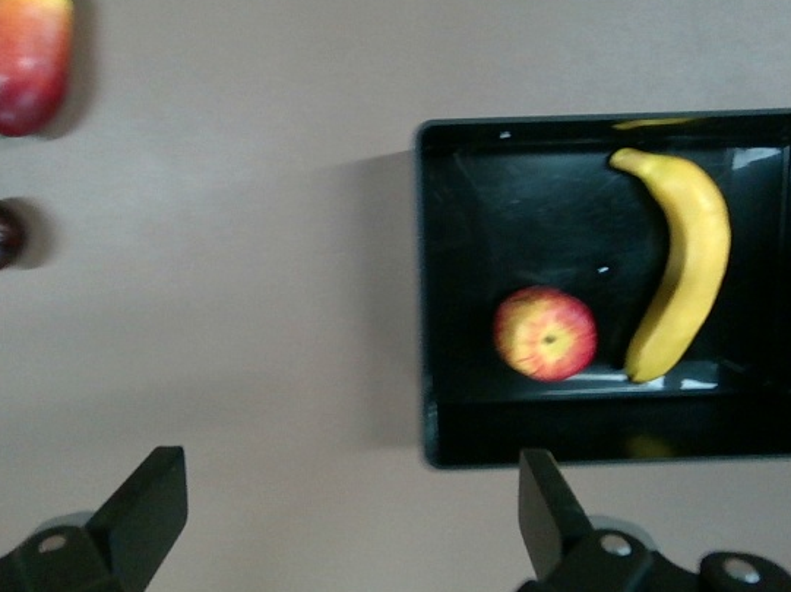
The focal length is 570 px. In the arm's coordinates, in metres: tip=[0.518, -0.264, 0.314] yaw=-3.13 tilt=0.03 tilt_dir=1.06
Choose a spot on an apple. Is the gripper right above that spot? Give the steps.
Apple: pixel (544, 328)
Where the gripper would land: (380, 296)
Gap right in the picture ≈ 0.123 m
Gap up in the picture ≈ -0.014 m
Picture right, in the arm's axes = (cos(yaw), sin(yaw)) = (cos(-3.13), sin(-3.13)) = (-1.000, -0.012)
Picture up, in the arm's axes = (-sin(yaw), cos(yaw)) = (0.012, -1.000)
Move = gap right * picture right + gap up * picture up = 0.123 * (-1.000, -0.012) + (-0.014) * (0.012, -1.000) = (-0.123, 0.013) m
Target = tip + move = (0.518, -0.264) + (-0.123, 0.013) = (0.395, -0.251) m
Length of the move = sqrt((-0.123)^2 + 0.013^2) = 0.124 m
Lined up (within 0.02 m)? 0.124 >= 0.02, so no
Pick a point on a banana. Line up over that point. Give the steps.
Banana: pixel (686, 193)
Where the gripper would land: (380, 296)
Gap right in the picture ≈ 0.238 m
Gap up in the picture ≈ 0.082 m
Picture right, in the arm's axes = (cos(yaw), sin(yaw)) = (cos(-3.13), sin(-3.13)) = (-1.000, -0.012)
Picture up, in the arm's axes = (-sin(yaw), cos(yaw)) = (0.012, -1.000)
Move = gap right * picture right + gap up * picture up = 0.238 * (-1.000, -0.012) + 0.082 * (0.012, -1.000) = (-0.237, -0.085) m
Target = tip + move = (0.518, -0.264) + (-0.237, -0.085) = (0.281, -0.349) m
Length of the move = sqrt((-0.237)^2 + (-0.085)^2) = 0.252 m
Already lined up (within 0.02 m)? 0.252 >= 0.02, so no
